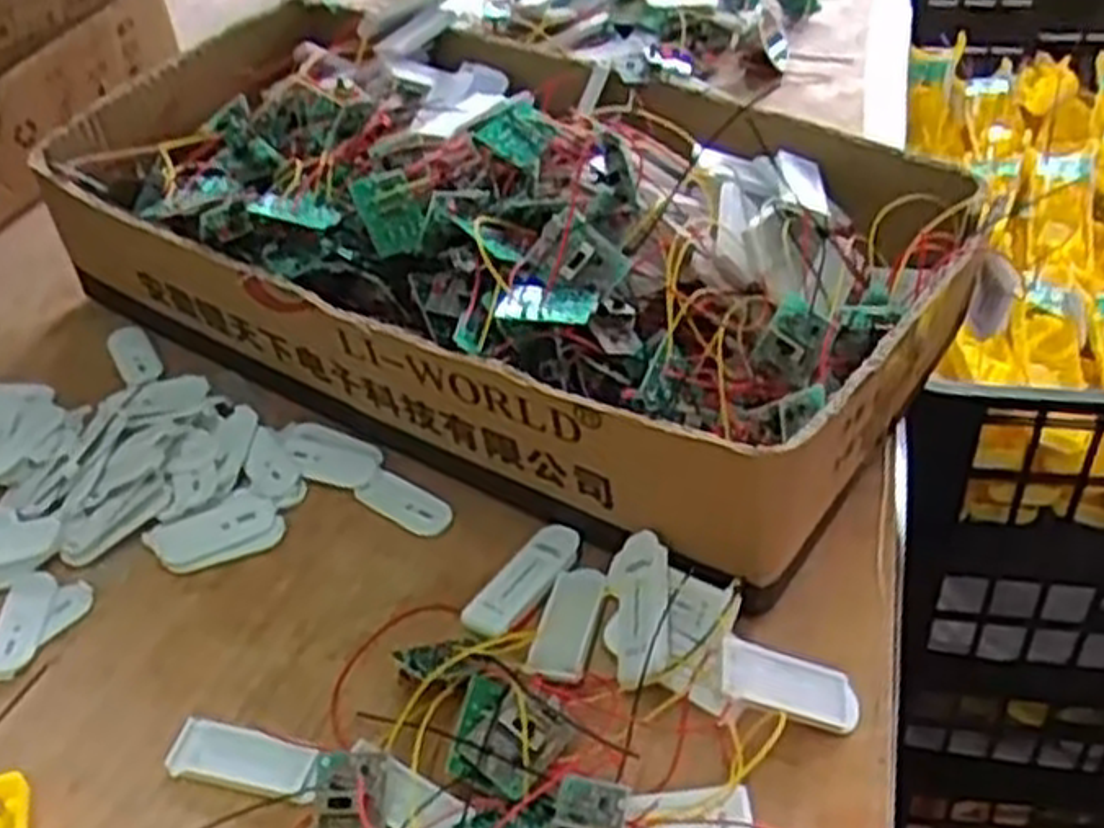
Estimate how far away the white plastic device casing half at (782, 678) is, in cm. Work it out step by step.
Edges: (720, 664), (860, 710)
Physical size ~ 5.0 cm
Size in the image = sqrt((860 - 720)**2 + (710 - 664)**2) = 147 px
Focal length ~ 1160 px
Depth = focal length * physical size / size in the image = 1160 * 5.0 / 147 = 39.5 cm
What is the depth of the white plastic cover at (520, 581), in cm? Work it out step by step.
Edges: (574, 529), (474, 633)
Physical size ~ 5.6 cm
Size in the image = sqrt((574 - 474)**2 + (633 - 529)**2) = 144 px
Depth = focal length * physical size / size in the image = 1160 * 5.6 / 144 = 45.1 cm
